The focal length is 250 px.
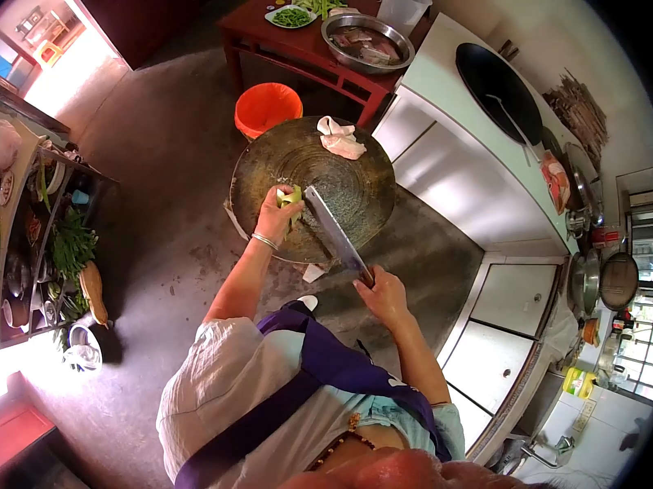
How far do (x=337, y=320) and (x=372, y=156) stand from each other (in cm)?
103.2

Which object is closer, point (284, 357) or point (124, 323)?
point (284, 357)

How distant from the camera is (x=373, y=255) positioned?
1.503 meters

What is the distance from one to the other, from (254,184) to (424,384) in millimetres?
552

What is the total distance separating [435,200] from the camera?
4.543 ft

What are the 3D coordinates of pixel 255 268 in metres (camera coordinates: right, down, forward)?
(-0.130, 0.044, 0.448)

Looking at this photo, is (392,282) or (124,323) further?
(124,323)

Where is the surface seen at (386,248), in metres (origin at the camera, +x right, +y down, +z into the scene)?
(0.369, 0.023, 1.516)

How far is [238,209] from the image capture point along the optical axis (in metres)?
0.557

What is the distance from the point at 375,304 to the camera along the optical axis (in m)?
0.439

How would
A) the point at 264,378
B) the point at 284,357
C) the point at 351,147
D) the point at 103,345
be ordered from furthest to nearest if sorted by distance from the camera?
the point at 103,345 → the point at 351,147 → the point at 284,357 → the point at 264,378

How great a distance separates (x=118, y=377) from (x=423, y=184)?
2.327 meters

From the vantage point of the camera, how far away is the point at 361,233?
60.2cm

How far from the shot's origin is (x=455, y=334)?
141.8 centimetres

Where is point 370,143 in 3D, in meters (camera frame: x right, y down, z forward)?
(0.123, -0.272, 0.633)

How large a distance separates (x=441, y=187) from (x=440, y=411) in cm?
116.2

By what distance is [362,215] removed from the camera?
1.986 feet

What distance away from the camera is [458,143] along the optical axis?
0.820 metres

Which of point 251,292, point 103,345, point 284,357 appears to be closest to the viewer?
point 284,357

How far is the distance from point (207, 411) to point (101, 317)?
5.327 ft

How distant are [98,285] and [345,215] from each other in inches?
61.12

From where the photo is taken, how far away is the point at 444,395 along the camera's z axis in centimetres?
35.5

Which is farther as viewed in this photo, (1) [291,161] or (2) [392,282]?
(1) [291,161]
